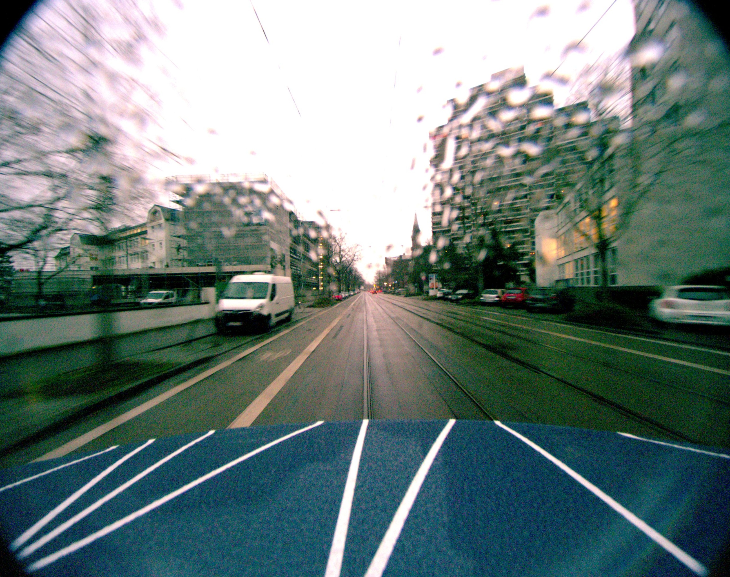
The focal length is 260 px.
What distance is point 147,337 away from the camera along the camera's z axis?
382 inches

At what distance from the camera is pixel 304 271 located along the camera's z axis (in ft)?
226

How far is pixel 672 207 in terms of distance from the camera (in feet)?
55.6

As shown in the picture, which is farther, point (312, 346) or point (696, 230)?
point (696, 230)

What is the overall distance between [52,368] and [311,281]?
237ft

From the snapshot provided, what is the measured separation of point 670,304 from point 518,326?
174 inches

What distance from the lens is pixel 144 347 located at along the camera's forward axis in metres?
8.05

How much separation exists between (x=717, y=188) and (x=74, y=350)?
32.9m

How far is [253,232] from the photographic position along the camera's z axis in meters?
43.7

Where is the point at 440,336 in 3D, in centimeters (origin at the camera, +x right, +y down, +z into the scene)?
(252, 153, 874)

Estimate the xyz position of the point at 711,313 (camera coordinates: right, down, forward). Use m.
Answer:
(10.47, 0.68, 7.79)

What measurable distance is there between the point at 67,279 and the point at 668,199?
233ft

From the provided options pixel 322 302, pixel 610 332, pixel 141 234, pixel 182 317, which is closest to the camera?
pixel 610 332

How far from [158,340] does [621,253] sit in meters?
27.3

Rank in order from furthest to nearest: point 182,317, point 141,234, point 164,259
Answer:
point 141,234, point 164,259, point 182,317

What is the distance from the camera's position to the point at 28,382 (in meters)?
5.04

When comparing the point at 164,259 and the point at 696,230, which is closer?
the point at 696,230

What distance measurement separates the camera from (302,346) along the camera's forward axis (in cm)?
791

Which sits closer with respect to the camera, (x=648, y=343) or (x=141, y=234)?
(x=648, y=343)

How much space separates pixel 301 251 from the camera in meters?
65.7

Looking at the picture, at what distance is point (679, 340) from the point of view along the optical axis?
7.54 meters

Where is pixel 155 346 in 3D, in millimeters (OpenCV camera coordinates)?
(-6755, 1760, 8216)

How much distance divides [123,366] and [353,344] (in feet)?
18.5
